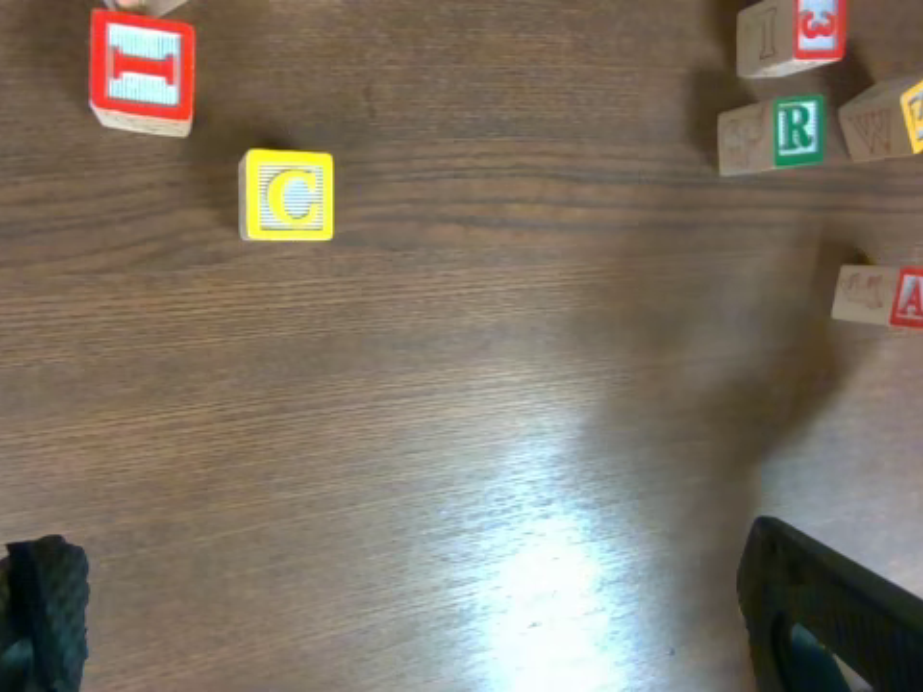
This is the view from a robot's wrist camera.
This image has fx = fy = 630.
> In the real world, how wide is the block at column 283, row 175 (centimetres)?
About 3.2 centimetres.
